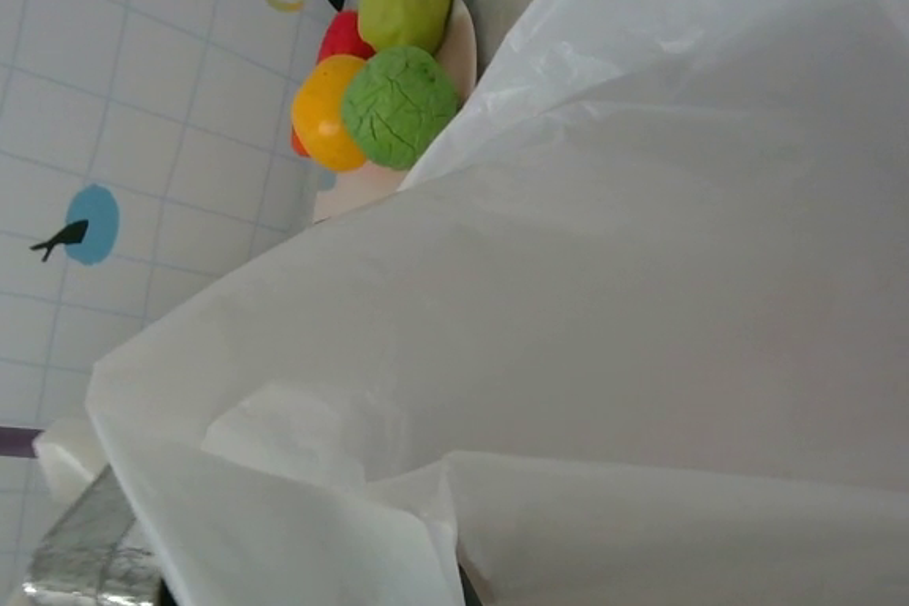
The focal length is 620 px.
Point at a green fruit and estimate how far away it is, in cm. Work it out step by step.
Position in the image: (401, 100)
Edge pixels: (360, 147), (434, 61)
Size in the image = √((434 − 360)² + (147 − 61)²) = 113 px
True size ≈ 6.7 cm
Depth = focal length × true size / size in the image = 620 × 6.7 / 113 = 36.8 cm
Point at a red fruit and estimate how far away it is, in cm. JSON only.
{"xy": [341, 38], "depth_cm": 47.2}
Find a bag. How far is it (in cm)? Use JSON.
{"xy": [605, 365], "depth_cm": 19.7}
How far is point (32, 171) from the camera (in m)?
0.613
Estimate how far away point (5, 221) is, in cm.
61.1
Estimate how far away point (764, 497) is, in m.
0.165
